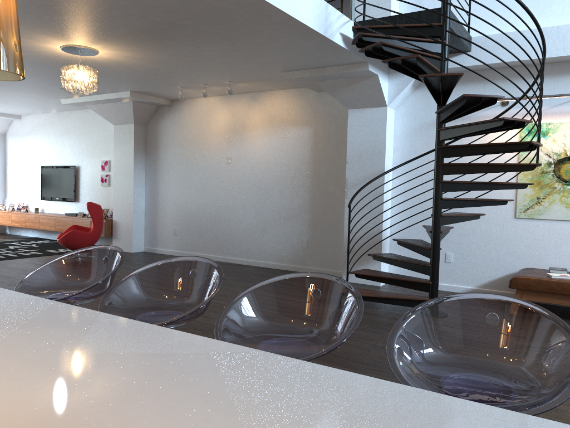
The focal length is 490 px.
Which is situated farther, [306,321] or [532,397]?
[306,321]

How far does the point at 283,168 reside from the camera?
27.0 ft

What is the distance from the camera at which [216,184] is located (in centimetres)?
901

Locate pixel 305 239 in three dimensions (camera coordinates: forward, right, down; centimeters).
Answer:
(804, 33, 42)

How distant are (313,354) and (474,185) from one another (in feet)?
14.4

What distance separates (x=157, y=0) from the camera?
4.40 metres

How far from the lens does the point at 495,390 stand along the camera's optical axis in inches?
55.2

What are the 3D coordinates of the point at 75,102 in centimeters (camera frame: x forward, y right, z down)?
(956, -405, -215)

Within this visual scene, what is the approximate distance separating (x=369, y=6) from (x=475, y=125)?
3.09 meters

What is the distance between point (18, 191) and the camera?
12449 mm

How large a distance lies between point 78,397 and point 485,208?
630cm

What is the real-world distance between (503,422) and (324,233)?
681 cm

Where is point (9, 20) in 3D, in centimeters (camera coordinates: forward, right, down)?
(119, -67, -47)

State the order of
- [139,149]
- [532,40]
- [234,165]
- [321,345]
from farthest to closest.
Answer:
[139,149]
[234,165]
[532,40]
[321,345]

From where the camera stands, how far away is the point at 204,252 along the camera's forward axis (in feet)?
30.2

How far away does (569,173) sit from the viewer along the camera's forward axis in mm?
6021

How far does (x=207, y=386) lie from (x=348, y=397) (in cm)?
34

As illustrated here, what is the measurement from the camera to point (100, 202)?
10762mm

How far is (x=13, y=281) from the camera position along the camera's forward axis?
6634 millimetres

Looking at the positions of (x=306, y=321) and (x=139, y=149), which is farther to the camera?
(x=139, y=149)

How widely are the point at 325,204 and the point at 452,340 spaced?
6.24 metres

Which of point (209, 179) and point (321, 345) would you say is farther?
point (209, 179)

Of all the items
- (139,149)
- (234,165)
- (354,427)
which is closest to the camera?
(354,427)
